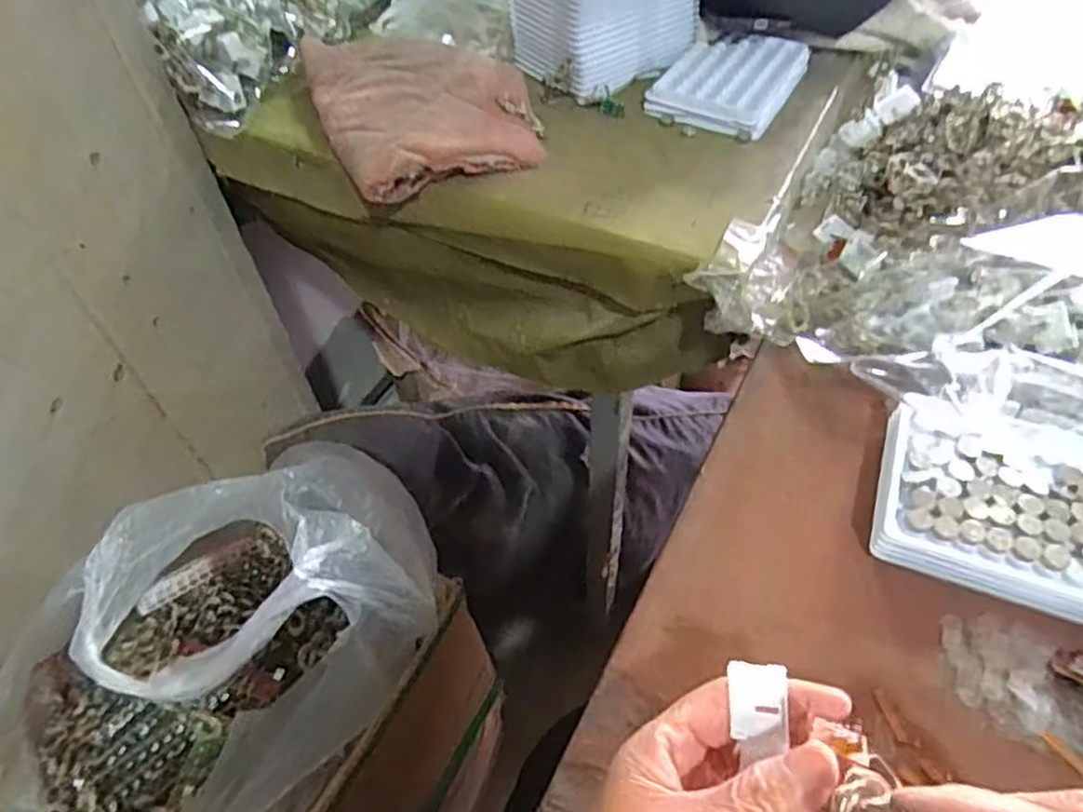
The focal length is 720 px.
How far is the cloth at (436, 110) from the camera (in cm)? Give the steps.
Endpoints: (319, 120), (537, 120)
True size ≈ 16.8 cm
Size in the image = 537 - 319 = 218 px
Depth = focal length · true size / size in the image = 720 · 16.8 / 218 = 55.5 cm
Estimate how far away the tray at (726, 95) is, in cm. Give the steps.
Endpoints: (647, 89), (795, 88)
True size ≈ 11.7 cm
Size in the image = √((795 - 647)² + (89 - 88)²) = 148 px
Depth = focal length · true size / size in the image = 720 · 11.7 / 148 = 56.9 cm
